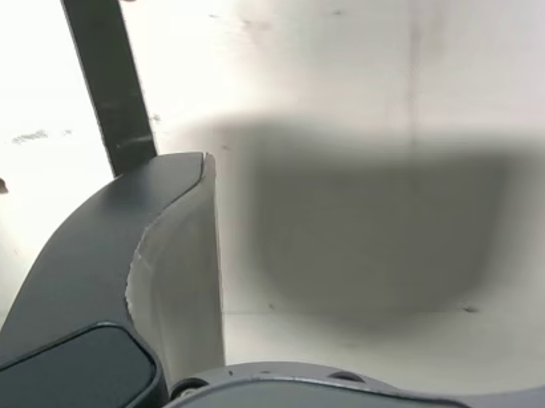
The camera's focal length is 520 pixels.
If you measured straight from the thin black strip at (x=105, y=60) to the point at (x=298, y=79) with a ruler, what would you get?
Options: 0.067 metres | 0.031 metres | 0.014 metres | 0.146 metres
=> 0.067 metres
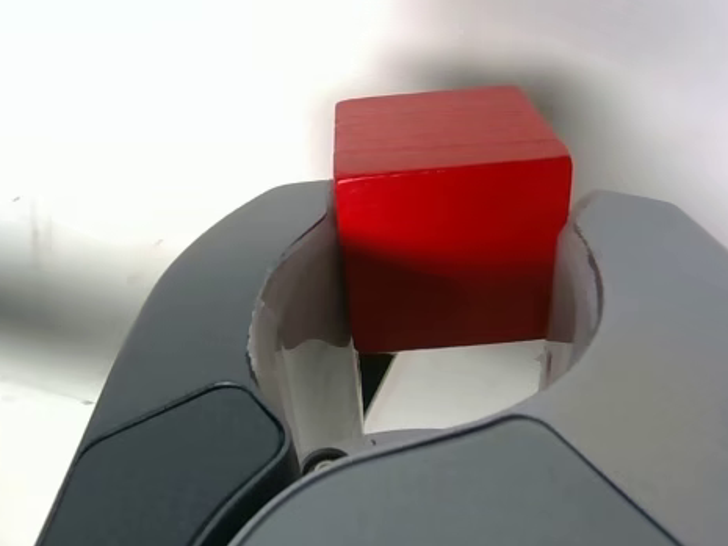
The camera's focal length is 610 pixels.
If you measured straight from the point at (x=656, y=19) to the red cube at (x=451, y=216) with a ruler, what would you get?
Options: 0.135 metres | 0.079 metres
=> 0.135 metres
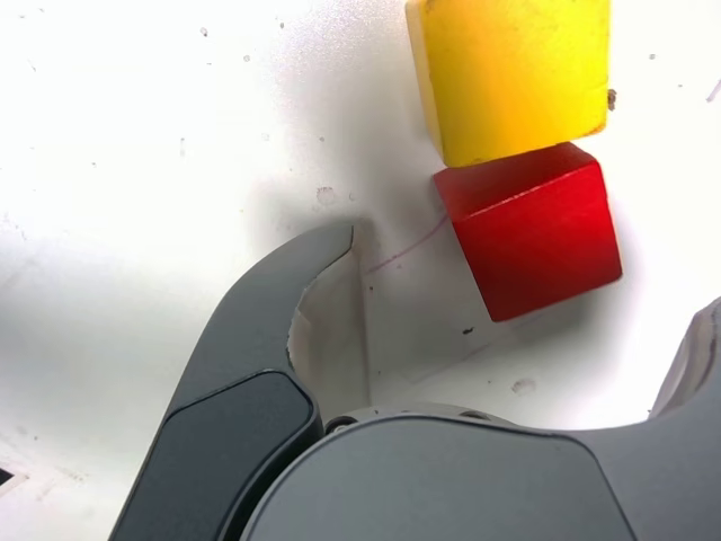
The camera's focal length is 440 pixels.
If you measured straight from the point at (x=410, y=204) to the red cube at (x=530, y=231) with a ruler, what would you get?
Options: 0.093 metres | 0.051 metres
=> 0.051 metres
